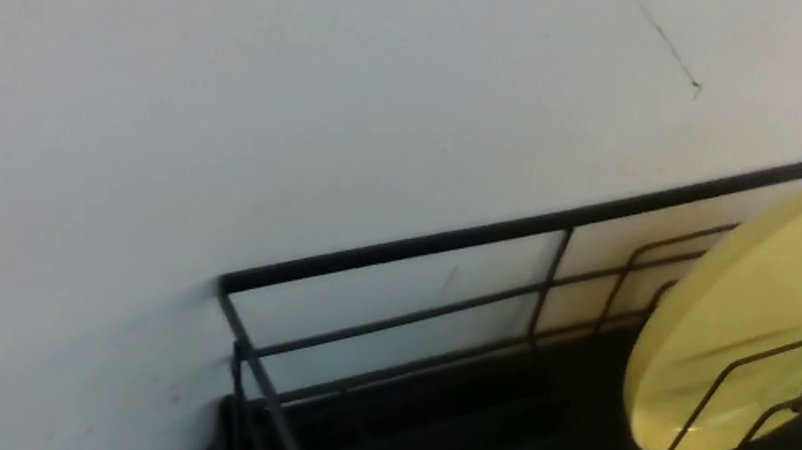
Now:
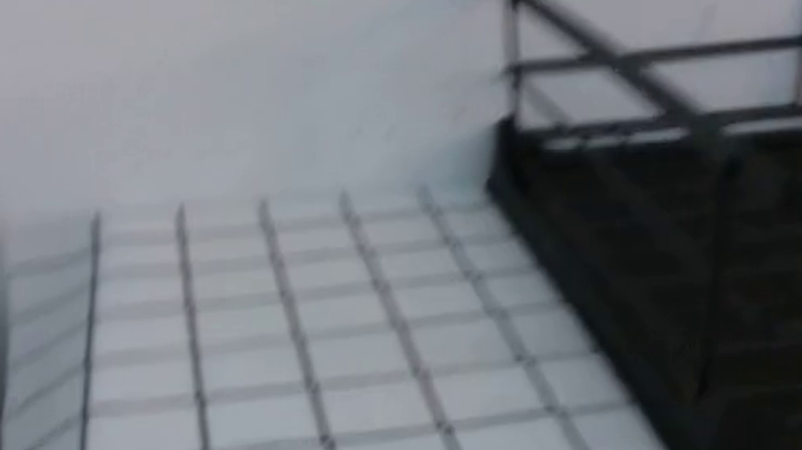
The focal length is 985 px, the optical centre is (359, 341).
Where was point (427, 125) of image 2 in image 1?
[140, 416]
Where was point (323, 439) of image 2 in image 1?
out of view
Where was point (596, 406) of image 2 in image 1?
out of view
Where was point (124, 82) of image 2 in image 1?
out of view
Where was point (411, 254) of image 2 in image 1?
out of view
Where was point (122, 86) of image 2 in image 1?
out of view
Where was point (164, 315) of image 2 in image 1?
out of view
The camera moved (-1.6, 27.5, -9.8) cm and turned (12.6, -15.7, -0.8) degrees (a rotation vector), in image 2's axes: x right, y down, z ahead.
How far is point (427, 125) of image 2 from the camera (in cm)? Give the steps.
Match in image 1: (140, 416)
Lens distortion: small
With the camera's turn undone = (140, 416) rotated by (-12.6, 15.7, 0.8) degrees = (409, 637)
Shift in y = 637 - 125 = 512 px
Pixels from centre = 637 - 341 = 296 px
Depth = (focal length * move down - pixels from centre * move ahead) / shift = (985 * 27.5 - 296 * (-9.8)) / 512 = (27087.5 - (-2900.8)) / 512 = 29988.3 / 512 = 58.6 cm
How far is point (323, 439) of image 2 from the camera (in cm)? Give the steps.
Match in image 1: out of view, so can't triangulate
Estimated depth ≈ 45.1 cm
